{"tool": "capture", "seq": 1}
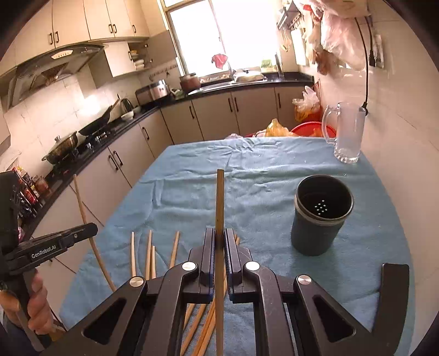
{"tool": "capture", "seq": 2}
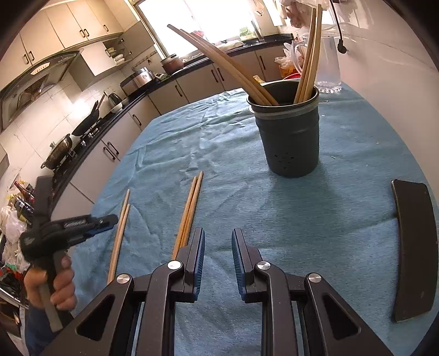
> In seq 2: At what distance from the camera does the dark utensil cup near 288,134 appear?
Roughly 150 mm.
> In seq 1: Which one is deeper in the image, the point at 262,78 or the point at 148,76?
The point at 148,76.
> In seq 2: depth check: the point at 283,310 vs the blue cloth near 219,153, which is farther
The blue cloth near 219,153.
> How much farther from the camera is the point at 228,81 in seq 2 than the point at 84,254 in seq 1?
466 mm.
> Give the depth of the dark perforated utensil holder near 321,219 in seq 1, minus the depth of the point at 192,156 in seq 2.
-149 mm.
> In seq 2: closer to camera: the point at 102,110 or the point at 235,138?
The point at 235,138.
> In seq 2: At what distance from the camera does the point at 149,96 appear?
Roughly 1405 mm.
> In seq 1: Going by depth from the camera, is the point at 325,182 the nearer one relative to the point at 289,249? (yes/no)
Yes.
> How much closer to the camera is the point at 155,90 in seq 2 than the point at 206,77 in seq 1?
357 mm.
